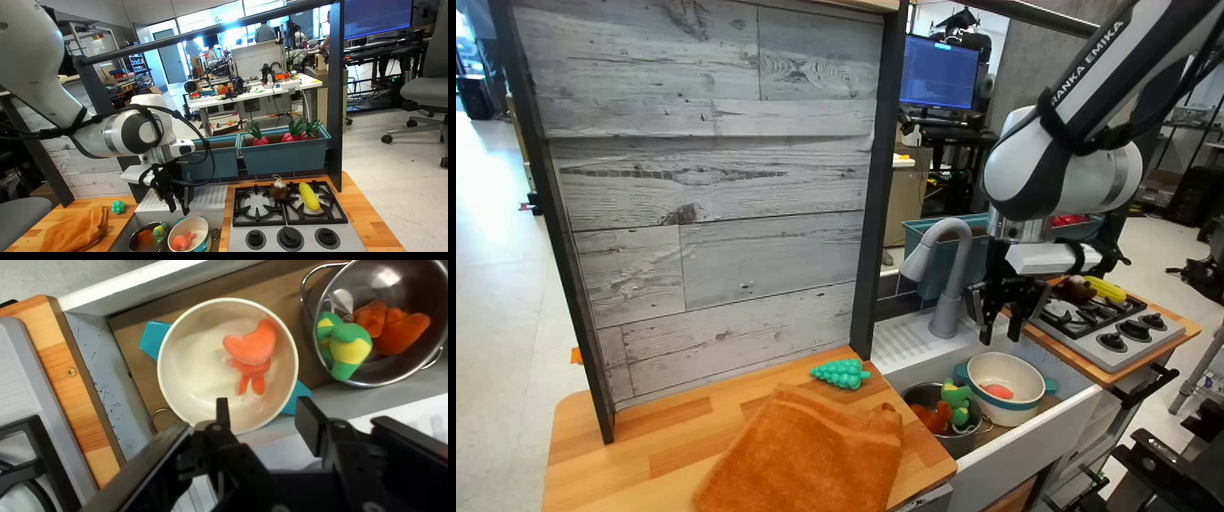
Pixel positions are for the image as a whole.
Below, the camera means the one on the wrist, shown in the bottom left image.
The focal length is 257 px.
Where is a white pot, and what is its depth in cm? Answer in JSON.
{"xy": [195, 376], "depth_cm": 27.5}
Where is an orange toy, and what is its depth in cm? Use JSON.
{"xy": [399, 337], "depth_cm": 24.2}
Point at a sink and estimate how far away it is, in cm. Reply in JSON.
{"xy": [108, 376], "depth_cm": 24.4}
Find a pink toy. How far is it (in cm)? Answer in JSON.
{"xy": [252, 347], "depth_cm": 23.5}
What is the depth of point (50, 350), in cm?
19.9
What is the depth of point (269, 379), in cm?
26.9
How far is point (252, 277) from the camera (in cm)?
26.4
